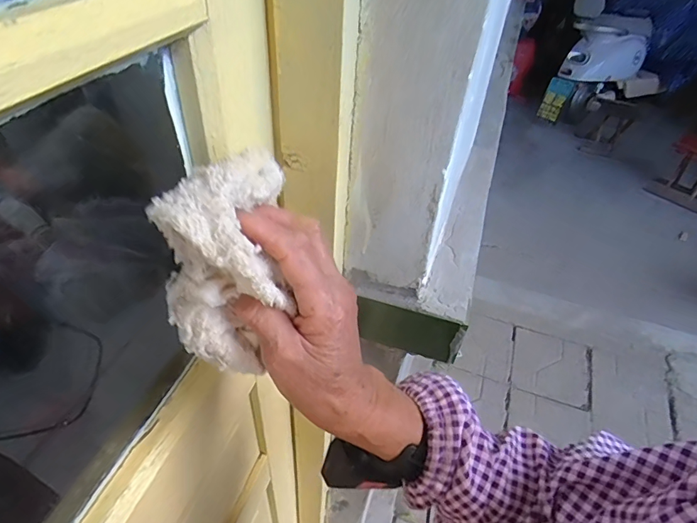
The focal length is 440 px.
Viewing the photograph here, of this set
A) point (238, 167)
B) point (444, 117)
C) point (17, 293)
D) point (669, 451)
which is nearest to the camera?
point (238, 167)

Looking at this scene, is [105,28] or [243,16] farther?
[243,16]

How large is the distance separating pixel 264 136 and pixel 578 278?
6.862 ft

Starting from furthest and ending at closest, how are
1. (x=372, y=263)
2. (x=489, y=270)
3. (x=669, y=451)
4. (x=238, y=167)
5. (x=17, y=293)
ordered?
(x=489, y=270), (x=17, y=293), (x=372, y=263), (x=669, y=451), (x=238, y=167)

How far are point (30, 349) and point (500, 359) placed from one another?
1.672 metres

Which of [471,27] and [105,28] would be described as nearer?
[105,28]

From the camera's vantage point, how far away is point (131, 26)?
20.2 cm

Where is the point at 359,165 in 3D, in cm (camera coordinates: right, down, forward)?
(1.0, -8.7, 39.8)

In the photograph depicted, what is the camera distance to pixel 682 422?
1581mm

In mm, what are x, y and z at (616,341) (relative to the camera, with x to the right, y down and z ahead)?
(1121, 334, 1799)

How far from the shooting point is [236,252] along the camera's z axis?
0.239 meters

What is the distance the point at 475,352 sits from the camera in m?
1.700

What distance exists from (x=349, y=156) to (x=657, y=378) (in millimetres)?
1870

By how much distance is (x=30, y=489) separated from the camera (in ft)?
4.765

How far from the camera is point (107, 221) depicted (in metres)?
1.312

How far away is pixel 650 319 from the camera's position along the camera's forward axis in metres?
1.848

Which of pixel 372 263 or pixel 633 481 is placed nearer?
pixel 633 481

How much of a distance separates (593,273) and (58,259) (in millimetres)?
2157

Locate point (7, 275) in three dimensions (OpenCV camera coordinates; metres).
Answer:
(-1.042, 0.043, 1.406)

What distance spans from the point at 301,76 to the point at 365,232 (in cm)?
17.3

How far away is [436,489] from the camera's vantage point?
309 mm

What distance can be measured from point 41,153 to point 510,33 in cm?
144.1

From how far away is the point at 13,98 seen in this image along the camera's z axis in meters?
0.163
